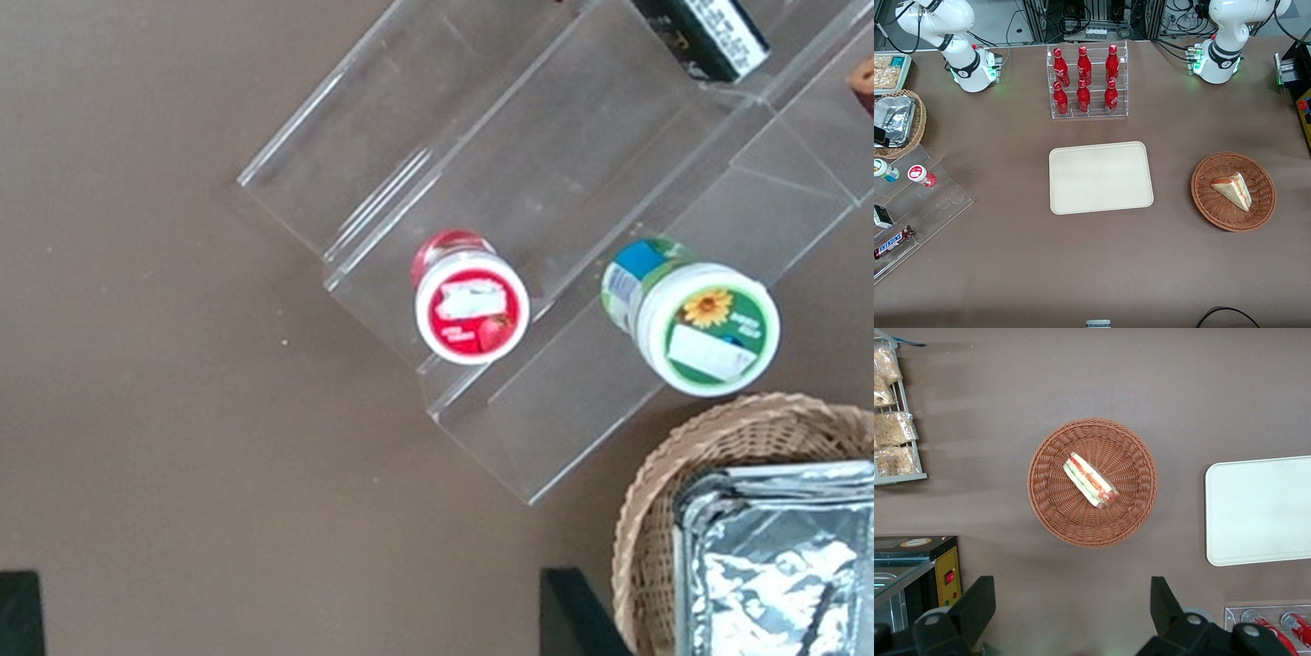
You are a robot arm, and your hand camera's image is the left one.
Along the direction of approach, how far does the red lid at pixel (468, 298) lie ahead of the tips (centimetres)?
26.1

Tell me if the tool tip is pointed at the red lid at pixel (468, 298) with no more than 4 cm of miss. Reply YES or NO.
NO

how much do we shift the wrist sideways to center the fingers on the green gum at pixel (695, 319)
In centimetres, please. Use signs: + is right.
15.2

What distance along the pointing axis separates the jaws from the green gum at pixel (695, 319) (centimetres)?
19.8

